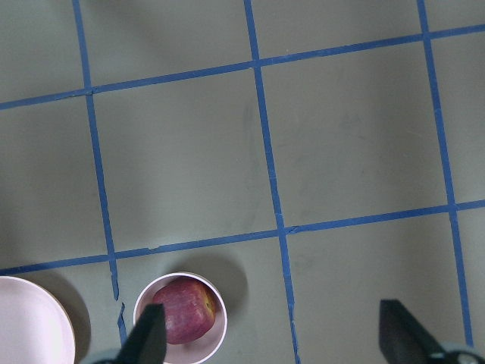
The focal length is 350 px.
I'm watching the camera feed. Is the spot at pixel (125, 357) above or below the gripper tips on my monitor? Below.
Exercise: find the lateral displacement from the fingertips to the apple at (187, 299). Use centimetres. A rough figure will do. 8 centimetres to the left.
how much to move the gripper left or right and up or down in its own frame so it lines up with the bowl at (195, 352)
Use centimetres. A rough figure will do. 8 centimetres to the left / 20 centimetres down.
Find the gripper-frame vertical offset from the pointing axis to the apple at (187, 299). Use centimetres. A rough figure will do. 12 centimetres down.
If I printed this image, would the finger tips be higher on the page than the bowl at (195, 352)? Yes.
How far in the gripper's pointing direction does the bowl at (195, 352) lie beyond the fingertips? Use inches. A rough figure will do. 11 inches.
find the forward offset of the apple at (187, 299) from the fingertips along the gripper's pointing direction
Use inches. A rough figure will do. 11 inches.
